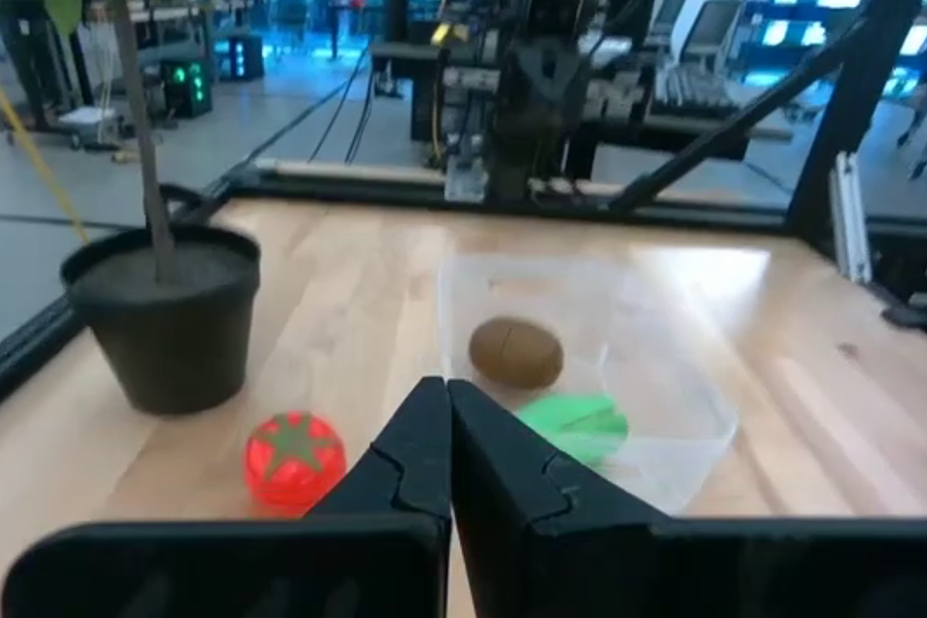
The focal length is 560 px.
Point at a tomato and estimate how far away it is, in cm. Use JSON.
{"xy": [295, 460], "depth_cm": 28.8}
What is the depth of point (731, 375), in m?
0.435
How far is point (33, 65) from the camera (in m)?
3.995
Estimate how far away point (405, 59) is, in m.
1.125
